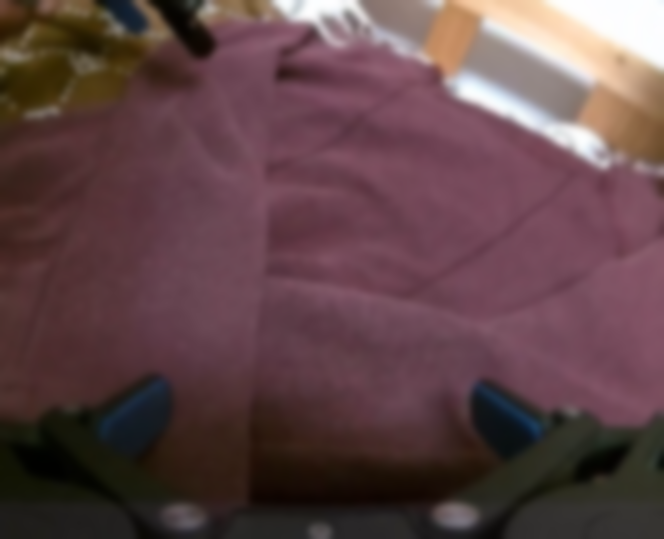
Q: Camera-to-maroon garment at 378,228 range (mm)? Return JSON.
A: {"value_mm": 264}
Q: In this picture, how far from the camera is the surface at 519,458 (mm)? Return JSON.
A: {"value_mm": 72}
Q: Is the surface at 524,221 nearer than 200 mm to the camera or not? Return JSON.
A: {"value": false}
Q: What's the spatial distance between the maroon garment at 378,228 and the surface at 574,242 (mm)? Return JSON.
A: {"value_mm": 125}
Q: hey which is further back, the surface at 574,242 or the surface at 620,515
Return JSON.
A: {"value": "surface at 574,242"}
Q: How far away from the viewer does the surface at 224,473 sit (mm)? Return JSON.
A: {"value_mm": 129}
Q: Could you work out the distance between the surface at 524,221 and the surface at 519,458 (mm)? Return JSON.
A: {"value_mm": 227}
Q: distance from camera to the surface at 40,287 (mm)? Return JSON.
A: {"value_mm": 165}
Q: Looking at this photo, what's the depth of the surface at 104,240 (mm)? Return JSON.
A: {"value_mm": 183}
